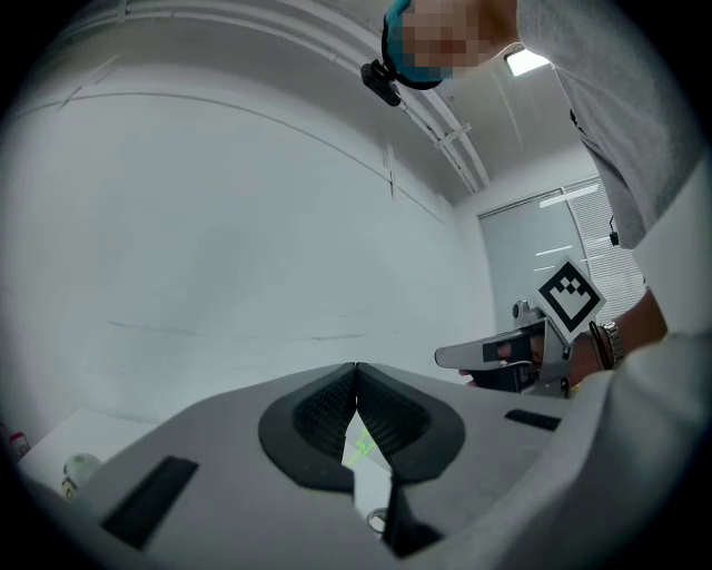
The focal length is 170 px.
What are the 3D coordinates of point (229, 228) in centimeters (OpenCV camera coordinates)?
(-43.3, -18.7, 48.4)

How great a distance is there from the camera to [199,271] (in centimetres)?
41.3

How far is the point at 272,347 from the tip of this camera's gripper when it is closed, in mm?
535

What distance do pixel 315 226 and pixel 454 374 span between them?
5.314ft

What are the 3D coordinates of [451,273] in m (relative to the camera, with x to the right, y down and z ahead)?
(0.902, -0.093, 1.469)

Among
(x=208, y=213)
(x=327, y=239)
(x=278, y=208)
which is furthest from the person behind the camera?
(x=327, y=239)

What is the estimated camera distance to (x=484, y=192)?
1605 mm

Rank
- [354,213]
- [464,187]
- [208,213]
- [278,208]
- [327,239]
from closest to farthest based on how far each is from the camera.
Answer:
1. [208,213]
2. [278,208]
3. [327,239]
4. [354,213]
5. [464,187]

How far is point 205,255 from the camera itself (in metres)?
0.43

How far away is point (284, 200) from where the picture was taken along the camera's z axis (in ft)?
2.04

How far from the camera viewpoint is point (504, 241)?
143.1 centimetres

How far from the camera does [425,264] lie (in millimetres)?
1188

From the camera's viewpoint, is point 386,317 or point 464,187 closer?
point 386,317

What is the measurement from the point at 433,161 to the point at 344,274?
2.25 m

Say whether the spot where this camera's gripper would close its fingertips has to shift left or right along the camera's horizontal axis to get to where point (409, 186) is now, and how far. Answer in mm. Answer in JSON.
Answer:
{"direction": "right", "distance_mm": 454}

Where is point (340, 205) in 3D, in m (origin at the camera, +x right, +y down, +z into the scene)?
(-0.075, -0.391, 0.797)

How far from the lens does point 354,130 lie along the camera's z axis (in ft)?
3.38

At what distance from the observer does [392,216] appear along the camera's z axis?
1039mm

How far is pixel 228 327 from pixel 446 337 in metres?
1.44

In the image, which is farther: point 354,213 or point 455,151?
point 455,151

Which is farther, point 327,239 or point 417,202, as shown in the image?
point 417,202

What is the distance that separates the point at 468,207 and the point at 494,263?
778mm

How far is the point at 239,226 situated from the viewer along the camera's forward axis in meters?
0.51

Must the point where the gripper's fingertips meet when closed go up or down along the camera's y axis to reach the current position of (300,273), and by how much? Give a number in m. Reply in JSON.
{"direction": "up", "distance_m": 0.091}

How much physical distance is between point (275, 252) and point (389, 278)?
1.990 ft

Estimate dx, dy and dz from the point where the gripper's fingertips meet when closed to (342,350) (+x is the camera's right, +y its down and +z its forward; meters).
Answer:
(-0.067, 0.232, 0.575)

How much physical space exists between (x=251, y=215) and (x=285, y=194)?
176mm
